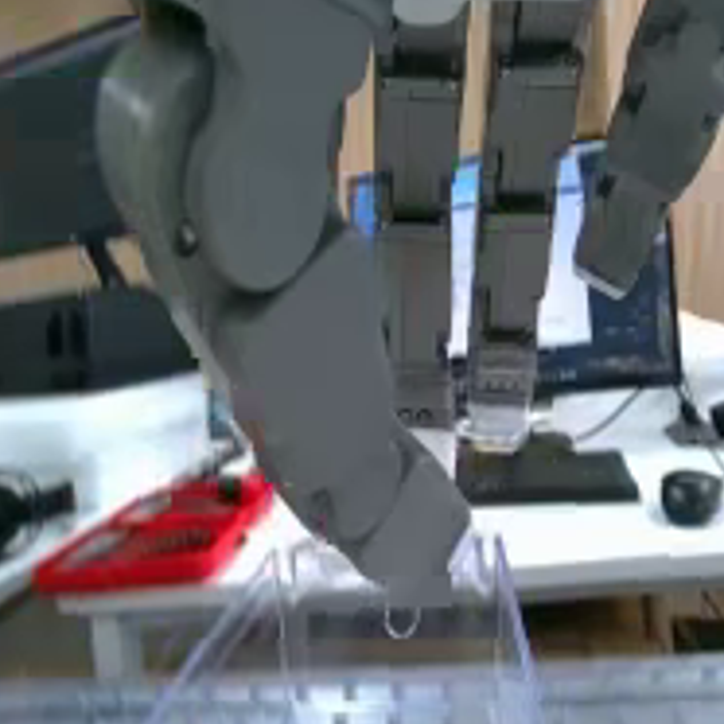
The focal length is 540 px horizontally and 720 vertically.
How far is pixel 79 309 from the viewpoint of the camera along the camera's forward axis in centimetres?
95.9

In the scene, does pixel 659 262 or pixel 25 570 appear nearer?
pixel 25 570

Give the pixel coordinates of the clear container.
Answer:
(523,702)

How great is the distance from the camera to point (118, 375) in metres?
1.01

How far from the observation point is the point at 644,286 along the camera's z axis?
0.84m

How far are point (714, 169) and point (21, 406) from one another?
2.53 m

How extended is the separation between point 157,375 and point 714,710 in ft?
3.46

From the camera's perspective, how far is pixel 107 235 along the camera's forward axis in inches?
43.59

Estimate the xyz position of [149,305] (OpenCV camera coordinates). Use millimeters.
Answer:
(-425, -85, 1103)

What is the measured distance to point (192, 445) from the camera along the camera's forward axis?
3.931ft

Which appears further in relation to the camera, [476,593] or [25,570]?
[25,570]

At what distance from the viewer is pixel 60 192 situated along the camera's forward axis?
115.0 cm

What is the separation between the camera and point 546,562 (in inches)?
20.71

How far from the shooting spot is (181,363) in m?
1.17

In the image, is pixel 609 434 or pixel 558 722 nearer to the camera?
pixel 558 722

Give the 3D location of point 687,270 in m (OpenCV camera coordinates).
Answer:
(1.406, -0.299, 2.223)

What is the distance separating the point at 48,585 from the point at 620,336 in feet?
2.75

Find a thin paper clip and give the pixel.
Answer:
[402,624]

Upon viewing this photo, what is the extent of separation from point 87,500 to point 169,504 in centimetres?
17.8
